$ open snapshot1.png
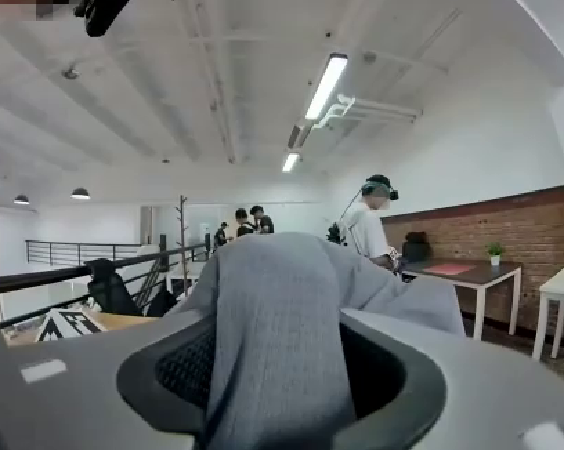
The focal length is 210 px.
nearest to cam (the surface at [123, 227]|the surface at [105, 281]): The surface at [105, 281]
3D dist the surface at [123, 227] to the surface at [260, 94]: 6.39 metres
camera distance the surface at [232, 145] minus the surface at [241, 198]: -1.62 metres
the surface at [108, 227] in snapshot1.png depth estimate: 6.04 metres
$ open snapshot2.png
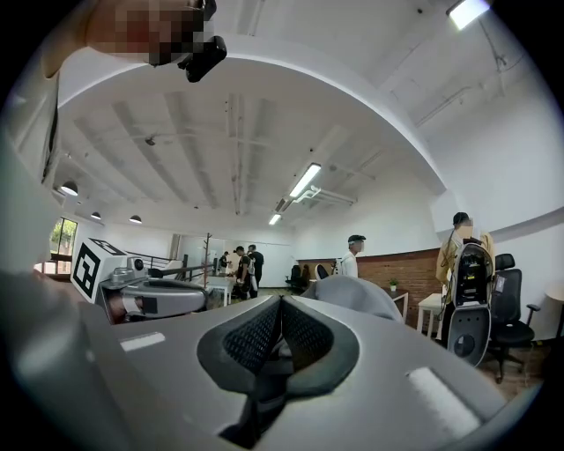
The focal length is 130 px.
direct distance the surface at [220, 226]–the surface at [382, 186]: 6.69 metres
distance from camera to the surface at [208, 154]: 2.90 metres
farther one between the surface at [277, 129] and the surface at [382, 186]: The surface at [382, 186]
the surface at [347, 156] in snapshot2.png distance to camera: 2.47 metres
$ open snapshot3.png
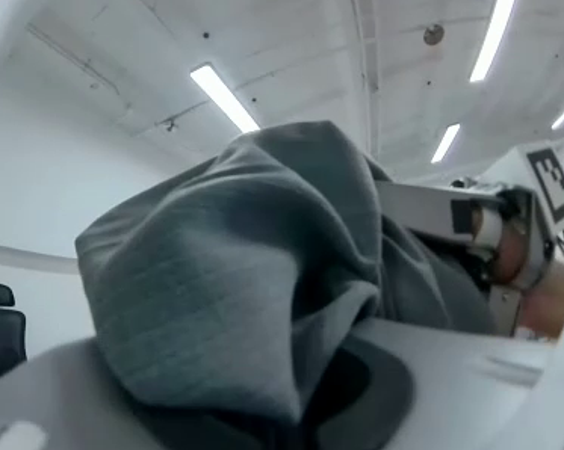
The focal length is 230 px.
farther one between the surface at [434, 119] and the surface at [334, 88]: The surface at [434, 119]
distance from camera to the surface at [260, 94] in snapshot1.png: 3.18 metres
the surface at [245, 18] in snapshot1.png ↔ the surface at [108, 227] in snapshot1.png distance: 7.53 metres
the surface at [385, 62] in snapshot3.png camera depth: 2.47 metres
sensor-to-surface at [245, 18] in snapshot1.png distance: 1.68 metres
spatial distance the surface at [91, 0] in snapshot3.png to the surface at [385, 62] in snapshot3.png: 3.42 metres
